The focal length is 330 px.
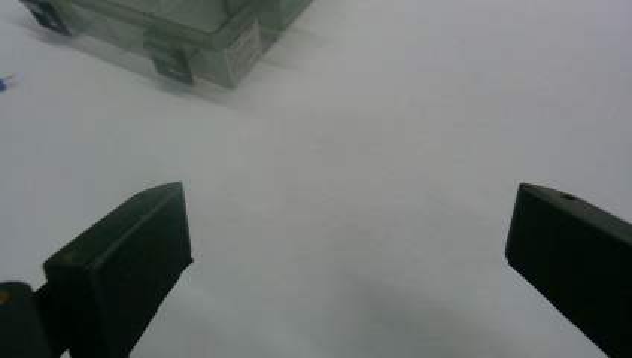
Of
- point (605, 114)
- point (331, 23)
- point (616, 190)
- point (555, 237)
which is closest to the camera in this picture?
point (555, 237)

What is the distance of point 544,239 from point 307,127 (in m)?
0.135

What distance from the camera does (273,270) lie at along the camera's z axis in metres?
0.148

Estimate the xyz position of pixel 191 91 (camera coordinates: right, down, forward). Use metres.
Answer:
(-0.080, -0.056, 0.209)

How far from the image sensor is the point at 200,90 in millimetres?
209

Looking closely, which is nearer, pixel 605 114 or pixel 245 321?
pixel 245 321

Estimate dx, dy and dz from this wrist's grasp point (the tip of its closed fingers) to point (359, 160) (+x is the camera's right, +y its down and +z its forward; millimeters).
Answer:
(16, -17, 65)

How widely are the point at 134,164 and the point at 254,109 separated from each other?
75 mm

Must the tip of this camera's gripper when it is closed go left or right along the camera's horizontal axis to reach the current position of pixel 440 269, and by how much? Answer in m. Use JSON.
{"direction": "right", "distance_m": 0.048}

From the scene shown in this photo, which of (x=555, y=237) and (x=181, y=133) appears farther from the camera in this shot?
(x=181, y=133)

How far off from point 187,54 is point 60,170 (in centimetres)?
9.7

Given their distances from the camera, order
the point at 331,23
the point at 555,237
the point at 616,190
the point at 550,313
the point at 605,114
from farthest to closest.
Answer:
the point at 331,23
the point at 605,114
the point at 616,190
the point at 550,313
the point at 555,237

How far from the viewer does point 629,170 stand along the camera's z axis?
0.555 feet

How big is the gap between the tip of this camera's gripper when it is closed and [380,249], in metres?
0.052

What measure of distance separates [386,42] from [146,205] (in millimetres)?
205

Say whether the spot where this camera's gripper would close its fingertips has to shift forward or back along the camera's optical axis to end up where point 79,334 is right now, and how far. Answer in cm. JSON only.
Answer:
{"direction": "back", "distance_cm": 5.4}

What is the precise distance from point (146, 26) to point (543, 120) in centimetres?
23.9

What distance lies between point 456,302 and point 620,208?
0.326ft

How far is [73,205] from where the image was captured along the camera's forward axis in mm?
169

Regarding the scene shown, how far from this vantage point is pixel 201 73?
0.205 meters

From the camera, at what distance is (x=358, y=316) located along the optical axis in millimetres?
136

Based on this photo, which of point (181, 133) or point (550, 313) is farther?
point (181, 133)

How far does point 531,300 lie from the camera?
0.138m

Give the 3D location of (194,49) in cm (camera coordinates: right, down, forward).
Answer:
(-7.0, -7.4, 18.6)

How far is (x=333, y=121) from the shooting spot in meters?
0.193

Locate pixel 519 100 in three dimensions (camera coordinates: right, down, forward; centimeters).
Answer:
(12.5, -4.8, 19.7)

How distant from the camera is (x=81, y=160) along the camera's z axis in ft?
0.602
